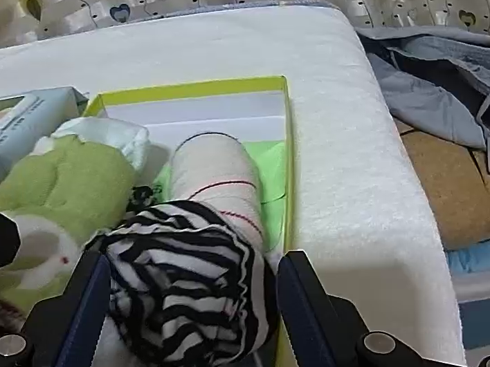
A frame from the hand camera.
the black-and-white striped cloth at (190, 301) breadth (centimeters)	6.0
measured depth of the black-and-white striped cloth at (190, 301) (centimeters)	14.2
